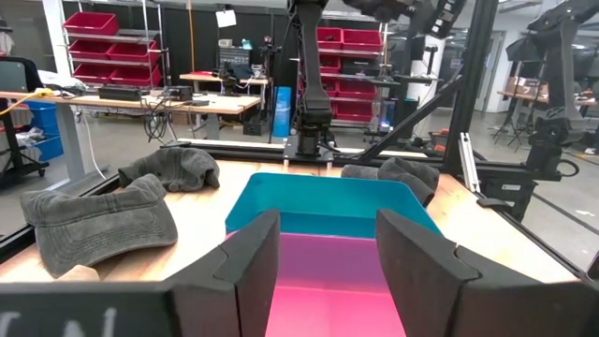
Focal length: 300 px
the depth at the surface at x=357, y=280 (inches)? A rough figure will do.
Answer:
14 in from the camera.
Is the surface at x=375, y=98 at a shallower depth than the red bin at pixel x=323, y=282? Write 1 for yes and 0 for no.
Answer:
0
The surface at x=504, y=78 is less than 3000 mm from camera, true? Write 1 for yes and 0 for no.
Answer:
0
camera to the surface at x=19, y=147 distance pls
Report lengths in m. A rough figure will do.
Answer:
Around 2.46 m.
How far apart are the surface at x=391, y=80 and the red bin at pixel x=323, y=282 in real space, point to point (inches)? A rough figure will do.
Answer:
I'd say 137 in.
